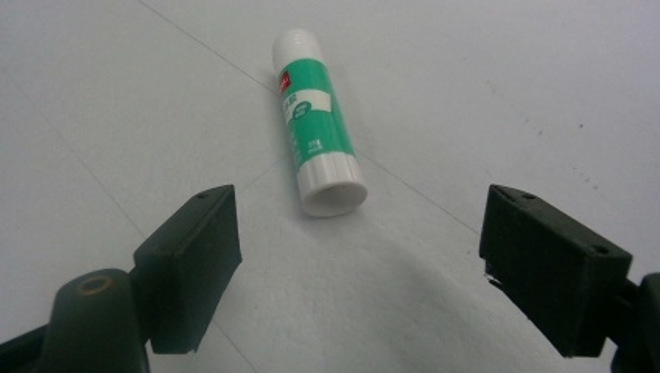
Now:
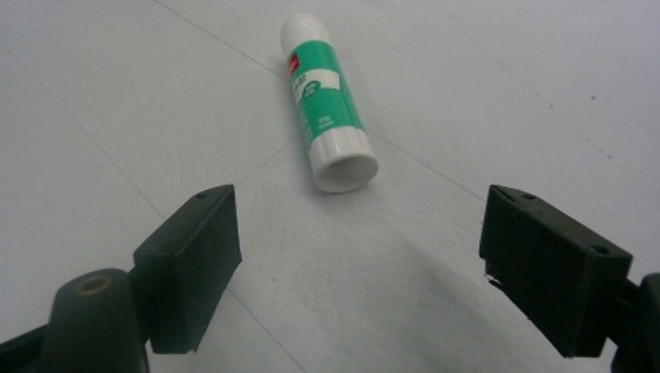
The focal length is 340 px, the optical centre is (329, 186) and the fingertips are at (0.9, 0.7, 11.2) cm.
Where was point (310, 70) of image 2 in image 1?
[300, 90]
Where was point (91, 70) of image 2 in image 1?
[74, 76]
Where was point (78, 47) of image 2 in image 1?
[62, 51]
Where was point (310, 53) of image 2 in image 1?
[302, 72]
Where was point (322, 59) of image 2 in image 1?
[314, 79]
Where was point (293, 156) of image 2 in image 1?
[281, 176]
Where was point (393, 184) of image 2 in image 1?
[381, 209]
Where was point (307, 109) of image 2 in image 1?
[297, 131]
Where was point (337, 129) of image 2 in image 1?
[326, 155]
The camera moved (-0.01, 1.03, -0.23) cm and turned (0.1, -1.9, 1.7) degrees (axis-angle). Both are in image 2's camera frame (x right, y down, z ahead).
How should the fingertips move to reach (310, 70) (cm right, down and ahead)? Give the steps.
In image 1: (300, 90)
Lens distortion: small
With the camera's turn undone = (300, 90) rotated by (-0.1, 1.9, -1.7) degrees = (309, 92)
Disparity in y = 92 - 70 = 22 px
Pixels from centre = 92 - 186 = -94 px
Depth = (focal length · move down - pixels from centre · move ahead) / disparity = (340 · 1.03 - (-94) · (-0.23)) / 22 = (350.2 - 21.62) / 22 = 328.58 / 22 = 14.9 cm
Right of the camera = (x - centre x) · depth / focal length = (310 - 329) · 14.9 / 340 = -0.8 cm
Down from the camera = (y - centre y) · depth / focal length = (70 - 186) · 14.9 / 340 = -5.1 cm
From the fingertips = (right, down, depth) - fingertips = (-0.8, -5.1, 14.9) - (0.9, 0.7, 11.2) = (-1.7, -5.8, 3.7) cm
Between the fingers? no
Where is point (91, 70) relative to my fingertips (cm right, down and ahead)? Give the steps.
In image 1: (74, 76)
Lens distortion: small
With the camera's turn undone = (74, 76) rotated by (-0.1, 1.9, -1.7) degrees = (88, 87)
Disparity in y = 87 - 70 = 17 px
Pixels from centre = 87 - 186 = -99 px
Depth = (focal length · move down - pixels from centre · move ahead) / disparity = (340 · 1.03 - (-99) · (-0.23)) / 17 = (350.2 - 22.77) / 17 = 327.43 / 17 = 19.3 cm
Right of the camera ≈ -13.7 cm
Down from the camera ≈ -6.6 cm
From the fingertips = (right, down, depth) - fingertips = (-13.7, -6.6, 19.3) - (0.9, 0.7, 11.2) = (-14.6, -7.3, 8.1) cm
Between the fingers? no
